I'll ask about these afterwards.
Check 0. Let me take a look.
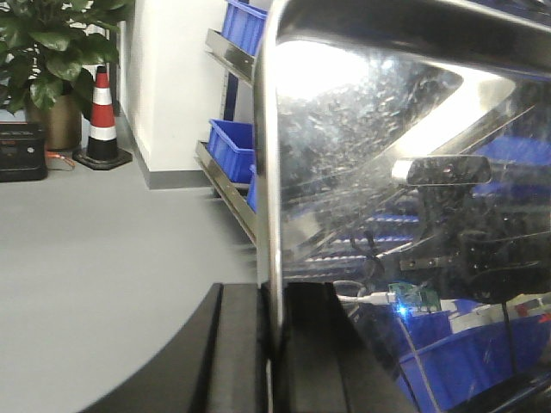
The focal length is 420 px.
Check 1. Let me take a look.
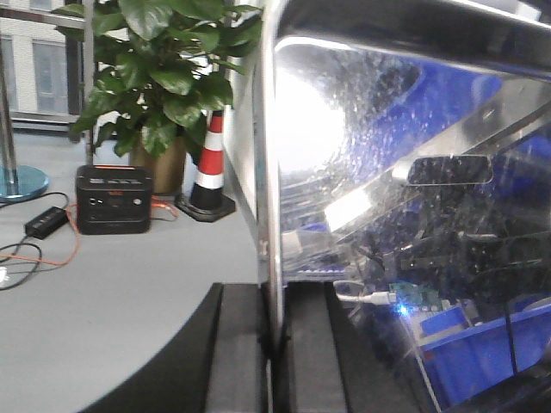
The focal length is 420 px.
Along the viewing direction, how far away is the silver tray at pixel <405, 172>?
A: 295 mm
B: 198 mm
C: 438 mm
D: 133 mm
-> B
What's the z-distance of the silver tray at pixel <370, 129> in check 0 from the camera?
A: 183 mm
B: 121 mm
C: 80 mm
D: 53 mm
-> A
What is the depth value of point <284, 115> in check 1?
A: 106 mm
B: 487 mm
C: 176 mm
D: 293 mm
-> C
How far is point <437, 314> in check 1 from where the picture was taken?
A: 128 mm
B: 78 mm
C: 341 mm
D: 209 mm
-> D
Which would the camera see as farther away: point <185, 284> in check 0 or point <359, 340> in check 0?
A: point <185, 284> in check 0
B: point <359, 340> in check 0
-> A
